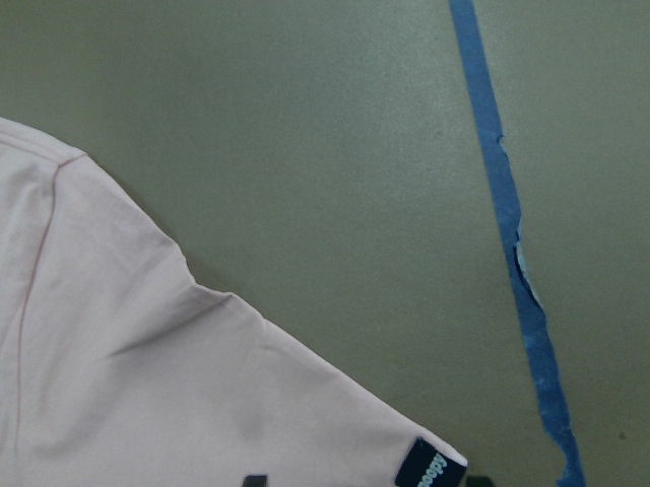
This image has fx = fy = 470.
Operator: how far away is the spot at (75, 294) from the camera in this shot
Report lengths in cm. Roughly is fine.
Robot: 20 centimetres
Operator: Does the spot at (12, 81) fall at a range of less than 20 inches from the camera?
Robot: yes
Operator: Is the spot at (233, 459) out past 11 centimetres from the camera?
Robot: yes
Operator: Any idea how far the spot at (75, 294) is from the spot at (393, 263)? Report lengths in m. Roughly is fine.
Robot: 0.14 metres
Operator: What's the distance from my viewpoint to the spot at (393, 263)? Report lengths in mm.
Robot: 190 millimetres
